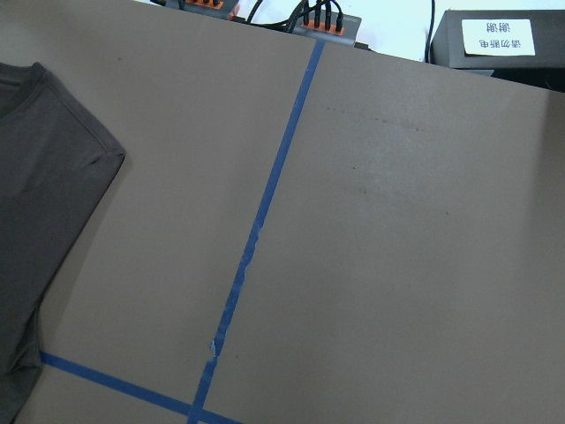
Q: Does the spot at pixel (466, 246) fall at a range of less than 55 centimeters from the camera?
A: yes
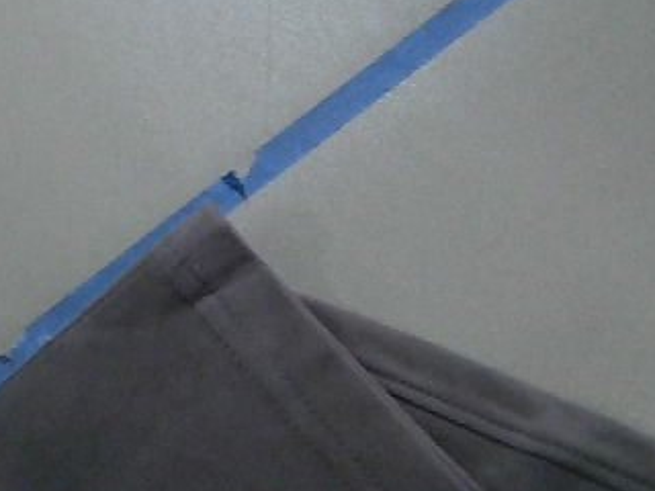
Q: Does the spot at pixel (29, 19) fall at a range of less than 67 centimeters from the camera?
A: yes
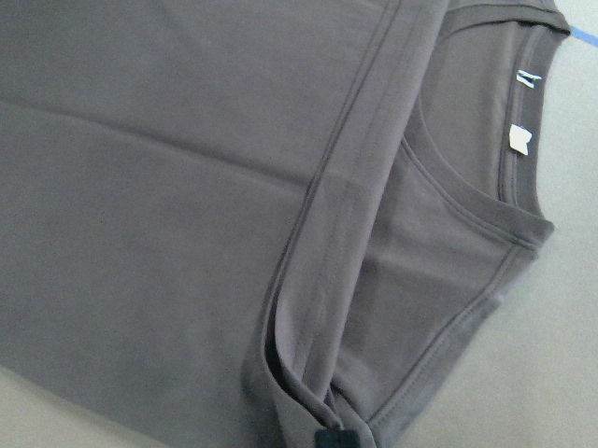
Q: Does the spot at pixel (239, 273) fall at a range of less than 10 centimeters from the camera?
A: no
